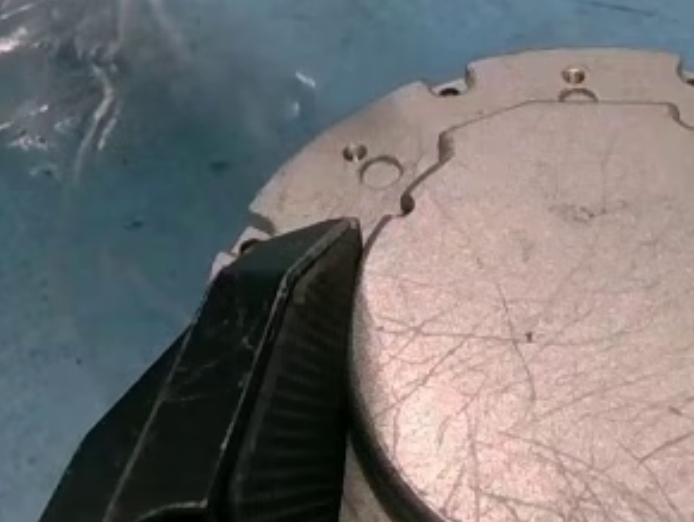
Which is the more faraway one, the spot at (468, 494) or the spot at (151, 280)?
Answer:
spot at (151, 280)
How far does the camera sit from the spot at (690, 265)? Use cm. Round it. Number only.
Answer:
9
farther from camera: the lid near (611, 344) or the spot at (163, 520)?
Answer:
lid near (611, 344)
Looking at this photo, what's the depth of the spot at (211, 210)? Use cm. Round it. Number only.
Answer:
17
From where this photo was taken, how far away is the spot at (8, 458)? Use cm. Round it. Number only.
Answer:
15
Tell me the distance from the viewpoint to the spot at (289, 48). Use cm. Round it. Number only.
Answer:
19
